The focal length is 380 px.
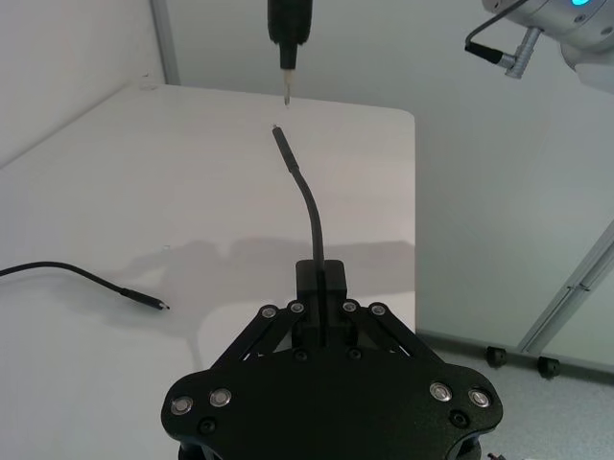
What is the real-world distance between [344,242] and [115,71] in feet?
1.831

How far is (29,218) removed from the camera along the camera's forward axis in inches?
15.41

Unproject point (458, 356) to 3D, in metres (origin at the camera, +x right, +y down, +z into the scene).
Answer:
(0.505, 0.417, 1.247)

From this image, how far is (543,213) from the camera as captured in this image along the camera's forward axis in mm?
851

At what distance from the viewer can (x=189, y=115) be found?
1.956 feet

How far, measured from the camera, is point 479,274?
39.99 inches

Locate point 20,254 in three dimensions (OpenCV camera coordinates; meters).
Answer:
(-0.269, 0.022, 0.352)

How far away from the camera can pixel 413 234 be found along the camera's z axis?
0.392 meters

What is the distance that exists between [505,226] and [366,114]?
50.7 centimetres

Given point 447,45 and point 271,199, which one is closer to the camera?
point 271,199

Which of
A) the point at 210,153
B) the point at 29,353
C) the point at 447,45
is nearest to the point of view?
the point at 29,353

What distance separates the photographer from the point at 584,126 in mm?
709

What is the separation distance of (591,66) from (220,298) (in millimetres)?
338

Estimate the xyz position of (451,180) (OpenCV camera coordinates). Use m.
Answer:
(0.326, -0.114, 0.845)

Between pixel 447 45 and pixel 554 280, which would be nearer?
pixel 447 45

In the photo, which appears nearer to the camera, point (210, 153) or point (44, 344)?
point (44, 344)

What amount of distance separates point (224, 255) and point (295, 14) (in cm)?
21.9

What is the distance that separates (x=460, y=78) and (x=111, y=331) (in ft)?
2.291

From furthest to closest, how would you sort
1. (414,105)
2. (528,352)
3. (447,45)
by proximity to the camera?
(528,352), (414,105), (447,45)

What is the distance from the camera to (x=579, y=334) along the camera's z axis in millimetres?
1089

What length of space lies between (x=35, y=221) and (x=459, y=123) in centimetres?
72.4

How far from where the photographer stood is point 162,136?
1.772 ft

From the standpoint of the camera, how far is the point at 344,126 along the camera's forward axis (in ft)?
1.881
